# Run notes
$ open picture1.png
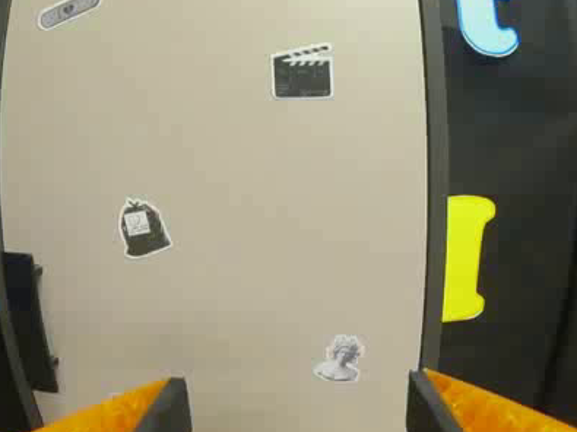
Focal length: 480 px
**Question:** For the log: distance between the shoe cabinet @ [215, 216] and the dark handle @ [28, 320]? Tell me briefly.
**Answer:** Somewhere around 21.5cm.

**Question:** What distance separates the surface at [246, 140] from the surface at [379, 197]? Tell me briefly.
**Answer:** Around 11.8cm.

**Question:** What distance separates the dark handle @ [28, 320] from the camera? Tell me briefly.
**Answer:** Estimated at 39.0cm.

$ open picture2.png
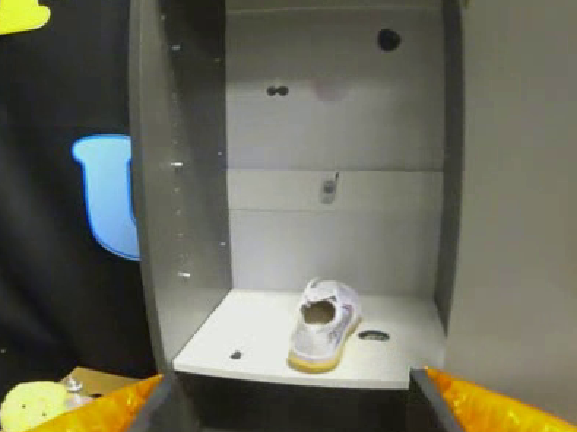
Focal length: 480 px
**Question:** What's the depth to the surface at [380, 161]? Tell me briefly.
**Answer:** That's 74.4cm.

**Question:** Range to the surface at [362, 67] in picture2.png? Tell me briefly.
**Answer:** Around 71.7cm.

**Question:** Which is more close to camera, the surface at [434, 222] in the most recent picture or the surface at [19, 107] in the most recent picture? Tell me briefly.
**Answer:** It's the surface at [434, 222] in the most recent picture.

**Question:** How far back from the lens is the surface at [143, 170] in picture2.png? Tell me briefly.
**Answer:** 50.8cm or so.

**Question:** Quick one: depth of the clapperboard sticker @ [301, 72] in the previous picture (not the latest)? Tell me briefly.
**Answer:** About 36.5cm from the camera.

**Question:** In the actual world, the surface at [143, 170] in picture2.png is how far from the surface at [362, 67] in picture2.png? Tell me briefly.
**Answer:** About 40.7cm apart.

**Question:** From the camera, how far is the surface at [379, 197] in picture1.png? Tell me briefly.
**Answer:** Around 37.8cm.

